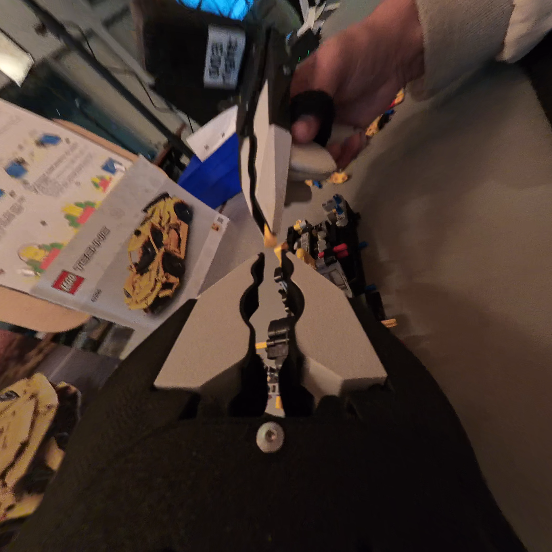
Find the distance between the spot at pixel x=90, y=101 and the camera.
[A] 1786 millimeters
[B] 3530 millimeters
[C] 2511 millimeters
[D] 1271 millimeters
B
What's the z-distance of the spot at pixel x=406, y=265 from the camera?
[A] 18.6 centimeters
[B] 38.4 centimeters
A
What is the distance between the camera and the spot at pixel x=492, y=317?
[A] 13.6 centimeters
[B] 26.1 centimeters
A
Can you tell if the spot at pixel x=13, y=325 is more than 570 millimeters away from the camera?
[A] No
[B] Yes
A
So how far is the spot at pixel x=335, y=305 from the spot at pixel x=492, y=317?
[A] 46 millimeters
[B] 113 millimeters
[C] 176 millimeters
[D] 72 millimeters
B
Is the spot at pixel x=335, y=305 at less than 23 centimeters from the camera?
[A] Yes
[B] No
A
